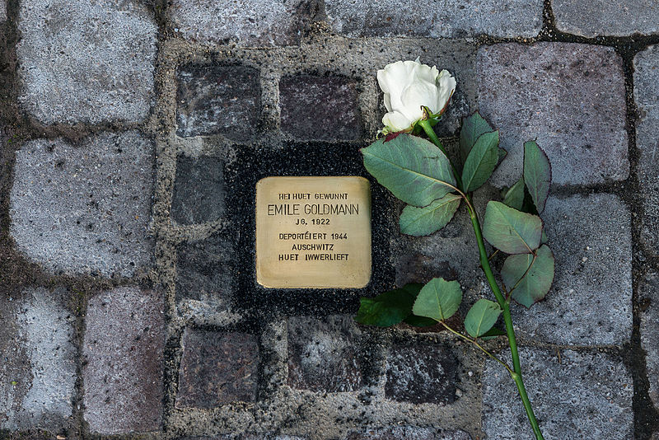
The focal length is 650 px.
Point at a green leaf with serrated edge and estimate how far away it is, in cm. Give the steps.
Pixel: (410, 169)
Endpoints: (362, 148), (454, 188)
Size in pixels = √((454 − 362)² + (188 − 148)²) = 100 px
True size ≈ 7.8 cm
Distance from the camera = focal length × true size ÷ size in pixels = 650 × 7.8 ÷ 100 = 50.7 cm
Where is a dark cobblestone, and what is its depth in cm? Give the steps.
Pixel: (217, 369)
Endpoints: (176, 394), (258, 345)
Size in pixels = √((258 − 176)² + (394 − 345)²) = 96 px
True size ≈ 8.4 cm
Distance from the camera = focal length × true size ÷ size in pixels = 650 × 8.4 ÷ 96 = 56.9 cm
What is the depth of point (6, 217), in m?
0.58
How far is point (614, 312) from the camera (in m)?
0.56
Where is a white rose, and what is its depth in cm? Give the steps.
Pixel: (413, 92)
Endpoints: (382, 118), (448, 72)
Size in pixels = √((448 − 382)² + (118 − 72)²) = 80 px
True size ≈ 6.4 cm
Distance from the camera = focal length × true size ÷ size in pixels = 650 × 6.4 ÷ 80 = 52.0 cm
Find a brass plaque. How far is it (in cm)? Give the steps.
Pixel: (313, 232)
Endpoints: (256, 231), (370, 232)
Size in pixels = √((370 − 256)² + (232 − 231)²) = 114 px
True size ≈ 9.9 cm
Distance from the camera = focal length × true size ÷ size in pixels = 650 × 9.9 ÷ 114 = 56.4 cm
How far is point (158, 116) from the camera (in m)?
0.58
